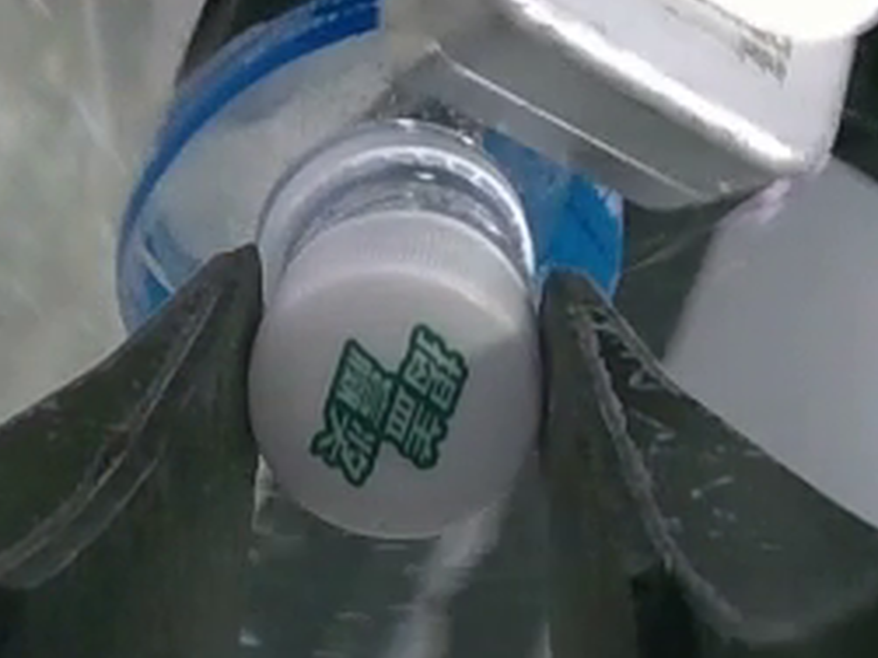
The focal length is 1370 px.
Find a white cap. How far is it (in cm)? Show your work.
Position in the image: (393, 362)
Opposite edges: (393, 208), (393, 533)
Size in pixels = 533 - 208 = 325 px
Physical size ≈ 3.2 cm
Depth = focal length · physical size / size in pixels = 1370 · 3.2 / 325 = 13.5 cm
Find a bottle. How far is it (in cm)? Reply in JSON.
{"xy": [411, 232], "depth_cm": 13.2}
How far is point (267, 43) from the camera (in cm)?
17.5
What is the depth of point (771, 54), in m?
0.128
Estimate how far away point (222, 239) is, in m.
0.175
